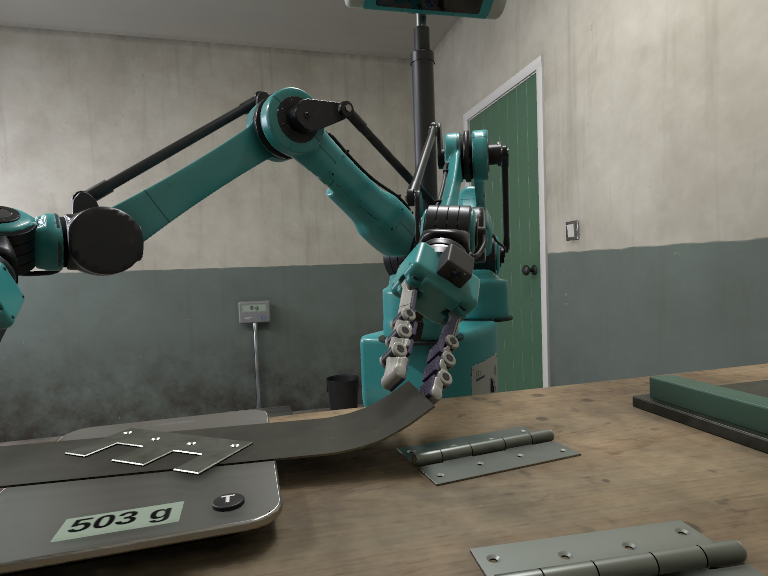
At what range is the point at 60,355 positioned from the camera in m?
3.231

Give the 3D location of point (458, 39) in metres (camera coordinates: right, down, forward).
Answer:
(0.499, -1.665, 3.222)

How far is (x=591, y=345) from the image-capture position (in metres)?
2.059

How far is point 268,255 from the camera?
3558 millimetres

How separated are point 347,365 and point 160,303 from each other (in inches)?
56.03

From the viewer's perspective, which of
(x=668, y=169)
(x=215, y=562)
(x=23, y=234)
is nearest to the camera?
(x=215, y=562)

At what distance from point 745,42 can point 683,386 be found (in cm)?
143.2

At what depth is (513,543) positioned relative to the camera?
0.255 metres

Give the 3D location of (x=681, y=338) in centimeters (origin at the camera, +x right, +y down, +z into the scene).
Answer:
(100.1, 17.0, 161.8)

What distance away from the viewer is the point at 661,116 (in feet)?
5.440

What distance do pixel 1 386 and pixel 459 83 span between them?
142.87 inches

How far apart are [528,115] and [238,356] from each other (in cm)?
251.2

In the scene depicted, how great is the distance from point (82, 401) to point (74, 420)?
136mm

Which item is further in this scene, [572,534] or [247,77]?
[247,77]

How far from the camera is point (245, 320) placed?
3.447 metres

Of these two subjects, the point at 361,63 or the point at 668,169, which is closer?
the point at 668,169

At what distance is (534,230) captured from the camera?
2.446 metres

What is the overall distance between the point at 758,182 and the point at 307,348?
2.921 metres

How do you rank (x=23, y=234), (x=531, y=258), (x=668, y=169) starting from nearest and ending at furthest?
(x=23, y=234), (x=668, y=169), (x=531, y=258)

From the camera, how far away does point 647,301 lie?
1753 mm

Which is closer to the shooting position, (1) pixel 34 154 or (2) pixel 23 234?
(2) pixel 23 234

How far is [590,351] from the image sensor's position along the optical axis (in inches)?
81.39

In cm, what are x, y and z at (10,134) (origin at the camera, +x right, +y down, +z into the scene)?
(-242.4, -99.6, 312.1)
